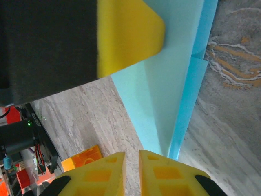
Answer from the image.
| L/R of the orange cube located at (83, 159) w.r.t. gripper | left |
| the orange cube located at (83, 159) axial distance ahead of gripper (meters) | 0.05 |
| the orange cube located at (83, 159) offset above or below gripper aim (wrist camera) (meters; count up as positive) | -0.05 |
